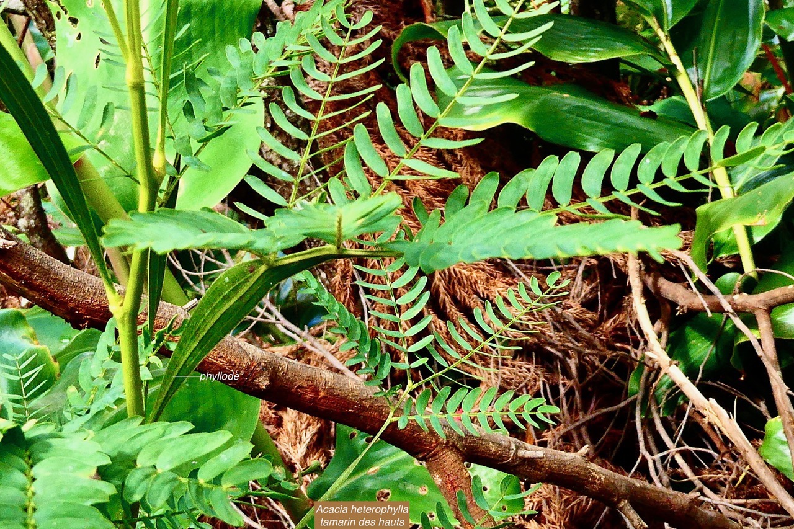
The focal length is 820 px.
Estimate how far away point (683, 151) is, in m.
0.258
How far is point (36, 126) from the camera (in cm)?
23.4
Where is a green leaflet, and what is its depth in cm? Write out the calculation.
Pixel: (524, 234)
Opposite edges: (386, 245), (677, 236)
Size in pixels = √((677 - 386)² + (245 - 236)²) = 291 px
True size ≈ 6.5 cm
Depth = focal length · true size / size in pixels = 820 · 6.5 / 291 = 18.3 cm
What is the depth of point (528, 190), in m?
0.231
